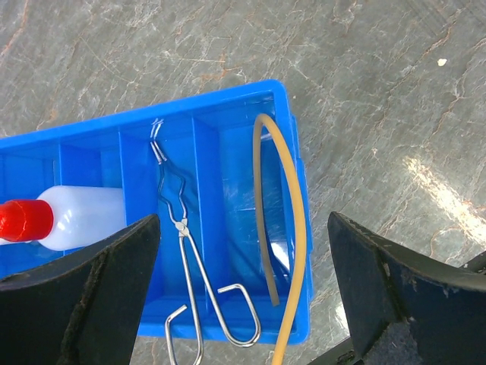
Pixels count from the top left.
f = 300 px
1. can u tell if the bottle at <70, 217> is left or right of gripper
left
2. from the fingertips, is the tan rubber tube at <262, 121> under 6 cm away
no
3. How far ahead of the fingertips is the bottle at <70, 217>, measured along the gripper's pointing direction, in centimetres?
~6 cm
